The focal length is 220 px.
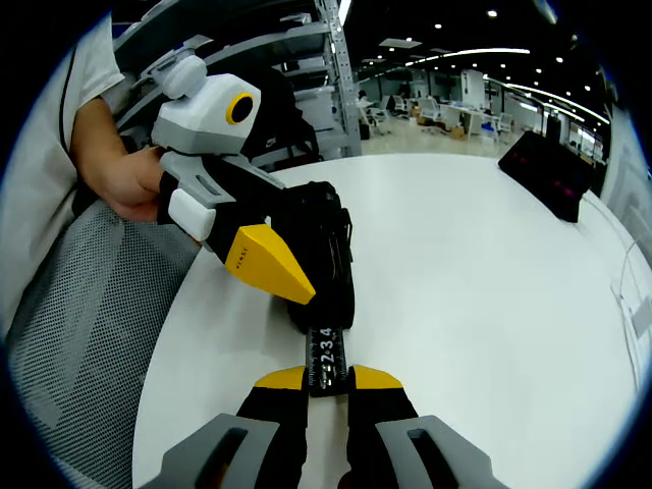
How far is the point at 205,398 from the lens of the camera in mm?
115

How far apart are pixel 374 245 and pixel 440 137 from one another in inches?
166.60

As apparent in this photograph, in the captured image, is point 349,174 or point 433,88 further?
point 433,88

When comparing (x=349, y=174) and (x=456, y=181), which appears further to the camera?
(x=349, y=174)

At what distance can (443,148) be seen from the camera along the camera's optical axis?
105.20 inches

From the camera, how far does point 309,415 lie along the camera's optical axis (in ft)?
0.35

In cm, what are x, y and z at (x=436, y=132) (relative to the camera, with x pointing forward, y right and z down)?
(335.0, 211.6, -250.1)

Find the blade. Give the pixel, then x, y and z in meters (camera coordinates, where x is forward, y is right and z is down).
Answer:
[326, 360], at (0.114, -0.002, 0.057)

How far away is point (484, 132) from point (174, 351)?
5269 millimetres

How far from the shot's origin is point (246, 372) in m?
0.13

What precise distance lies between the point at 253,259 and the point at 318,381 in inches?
2.97

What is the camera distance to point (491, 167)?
0.34m

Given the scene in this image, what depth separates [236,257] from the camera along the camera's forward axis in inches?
4.49

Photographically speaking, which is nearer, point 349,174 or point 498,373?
point 498,373

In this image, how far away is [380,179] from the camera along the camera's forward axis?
32.0 cm

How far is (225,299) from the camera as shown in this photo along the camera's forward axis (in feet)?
0.61

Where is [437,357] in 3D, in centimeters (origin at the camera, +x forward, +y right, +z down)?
(12.1, 7.2, 6.5)

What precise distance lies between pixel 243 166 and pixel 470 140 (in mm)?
4518
